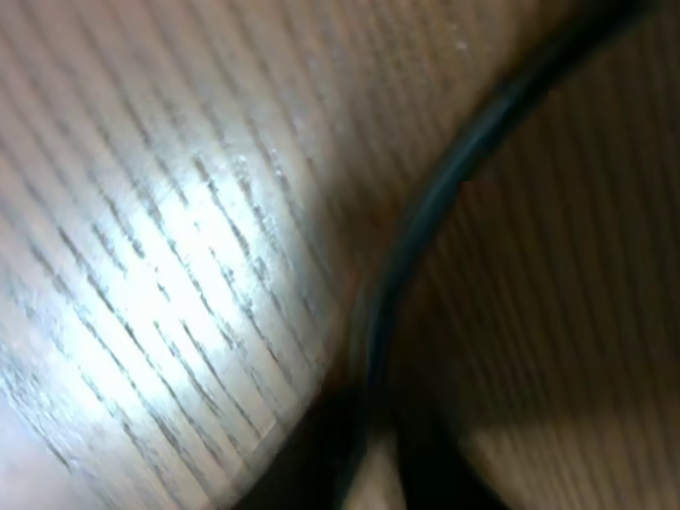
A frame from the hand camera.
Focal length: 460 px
Give the depth of the surface at (x=159, y=153) relative to the camera. I need it in millimeters. Roughly is fine.
=> Approx. 82 mm.
How far does the camera sit from the surface at (x=628, y=148), in millimeters? Roughly is fine.
=> Approx. 76 mm.
From the camera's point of view, is the surface at (x=196, y=211) more than 100 mm away?
=> No.
What depth does the camera see the surface at (x=591, y=225) at, in millimeters? Roughly is fine.
=> Approx. 81 mm.
I'd like to know the distance between the surface at (x=159, y=153) and the surface at (x=492, y=183). I need it in millimeters. Roughly is fine.
=> Approx. 59 mm.
What's the distance between the surface at (x=628, y=148) and the surface at (x=196, y=211), in millimeters? Roughly is fine.
=> Approx. 77 mm.
